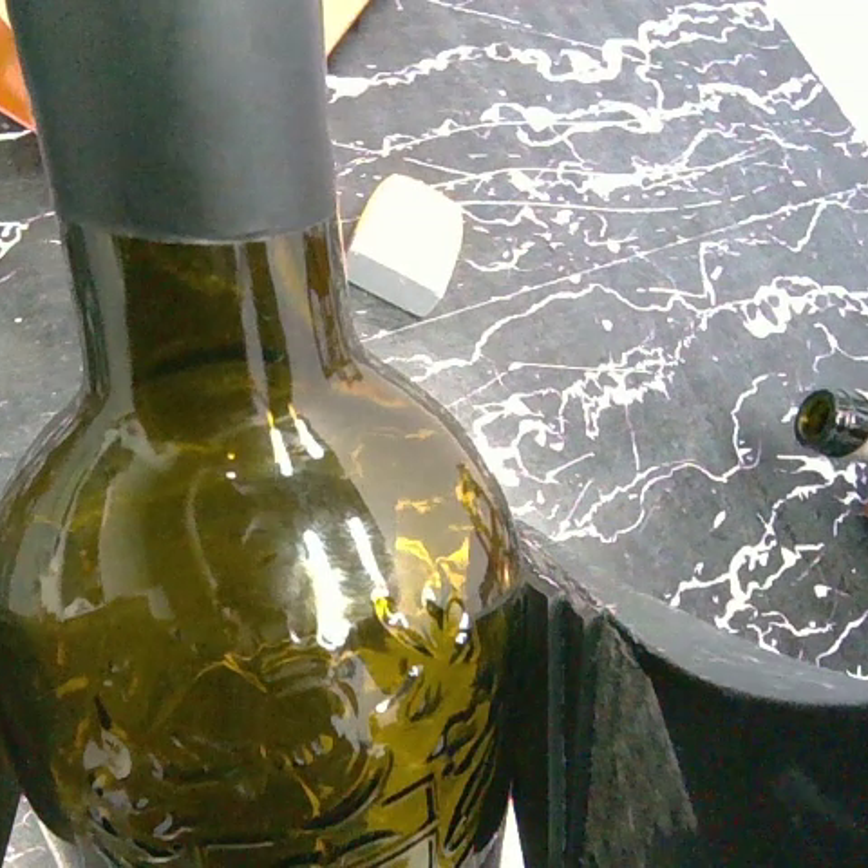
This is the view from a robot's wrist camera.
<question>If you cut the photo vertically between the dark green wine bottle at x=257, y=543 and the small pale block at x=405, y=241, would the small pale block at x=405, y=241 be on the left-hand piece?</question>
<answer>no</answer>
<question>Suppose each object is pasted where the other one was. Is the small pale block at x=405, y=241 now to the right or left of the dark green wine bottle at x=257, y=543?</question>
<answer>left</answer>
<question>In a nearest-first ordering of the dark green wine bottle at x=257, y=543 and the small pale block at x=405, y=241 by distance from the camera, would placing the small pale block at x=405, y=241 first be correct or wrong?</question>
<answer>wrong</answer>
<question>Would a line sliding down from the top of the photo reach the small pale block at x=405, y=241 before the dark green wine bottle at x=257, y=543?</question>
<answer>yes</answer>
